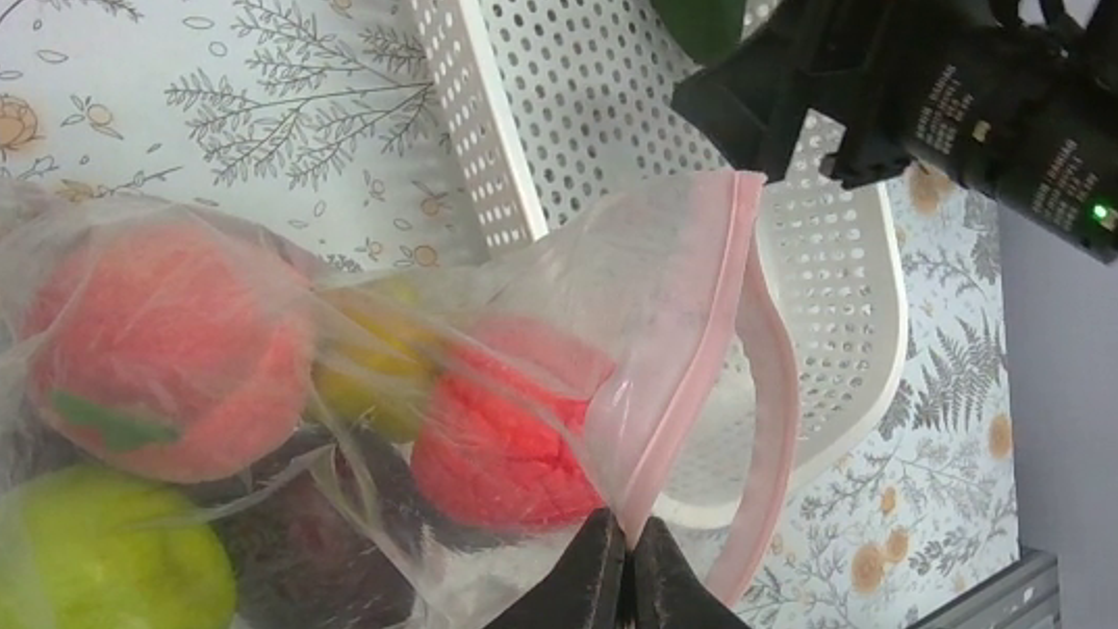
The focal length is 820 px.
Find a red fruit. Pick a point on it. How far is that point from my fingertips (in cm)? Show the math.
Where the fingertips would meet: at (627, 531), depth: about 14.9 cm
Red fruit: at (173, 357), depth: about 22.6 cm
Forward = object depth - fingertip depth = 22.6 - 14.9 = 7.7 cm
Right of the fingertips: about -12.7 cm
Down from the fingertips: about -3.9 cm
Distance = sqrt(forward^2 + right^2 + down^2) = sqrt(7.7^2 + (-12.7)^2 + (-3.9)^2) = 15.4 cm
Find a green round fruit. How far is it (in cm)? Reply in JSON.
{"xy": [98, 580], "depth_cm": 22.1}
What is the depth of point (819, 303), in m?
0.52
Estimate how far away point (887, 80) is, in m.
0.32
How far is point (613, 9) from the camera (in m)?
0.45
